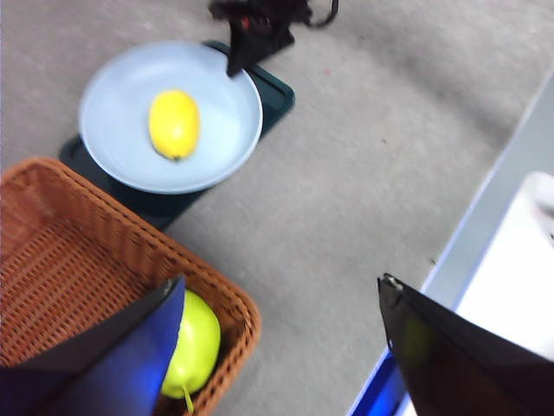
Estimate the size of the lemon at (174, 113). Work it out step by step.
Actual span ≈ 8.2 cm
Opposite edges: (174, 89), (174, 159)
Span in the image = 159 − 89 = 70 px
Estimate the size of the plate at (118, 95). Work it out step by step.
Actual span ≈ 21.0 cm
Opposite edges: (80, 117), (261, 117)
Span in the image = 261 − 80 = 181 px
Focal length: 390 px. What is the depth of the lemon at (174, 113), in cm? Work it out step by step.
Depth = focal length × actual span / span in the image = 390 × 8.2 / 70 = 45.7 cm
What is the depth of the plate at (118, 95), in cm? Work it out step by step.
Depth = focal length × actual span / span in the image = 390 × 21.0 / 181 = 45.2 cm
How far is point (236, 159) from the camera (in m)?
0.460
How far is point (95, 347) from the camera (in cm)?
7.6
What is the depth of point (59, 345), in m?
0.073
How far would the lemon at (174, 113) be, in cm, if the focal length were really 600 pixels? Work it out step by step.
Depth = focal length × actual span / span in the image = 600 × 8.2 / 70 = 70.3 cm
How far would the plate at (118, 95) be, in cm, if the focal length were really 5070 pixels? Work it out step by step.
Depth = focal length × actual span / span in the image = 5070 × 21.0 / 181 = 588.2 cm
